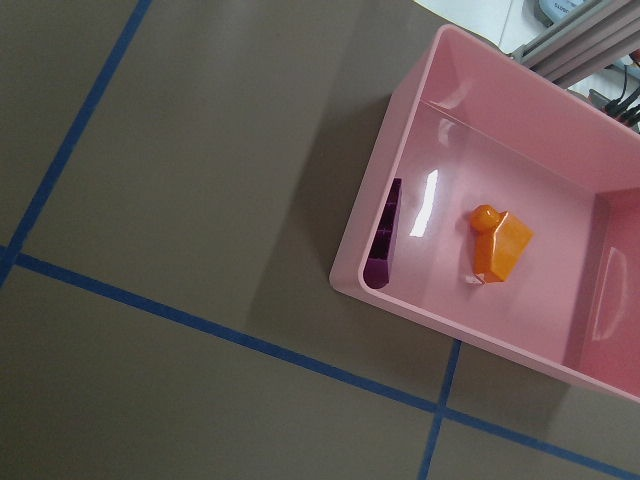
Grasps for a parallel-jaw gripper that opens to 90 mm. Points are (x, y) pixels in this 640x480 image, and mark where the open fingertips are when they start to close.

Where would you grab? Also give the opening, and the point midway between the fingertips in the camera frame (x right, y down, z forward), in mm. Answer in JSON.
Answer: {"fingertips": [[473, 202], [493, 287]], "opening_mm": 90, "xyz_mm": [169, 2, 484]}

